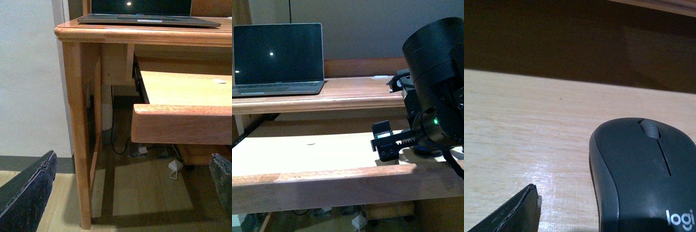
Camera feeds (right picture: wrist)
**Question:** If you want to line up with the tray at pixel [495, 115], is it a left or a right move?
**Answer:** left

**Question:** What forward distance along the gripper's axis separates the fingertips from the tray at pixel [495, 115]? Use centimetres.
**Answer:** 5 cm

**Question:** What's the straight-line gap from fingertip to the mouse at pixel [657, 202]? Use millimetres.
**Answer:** 16 mm

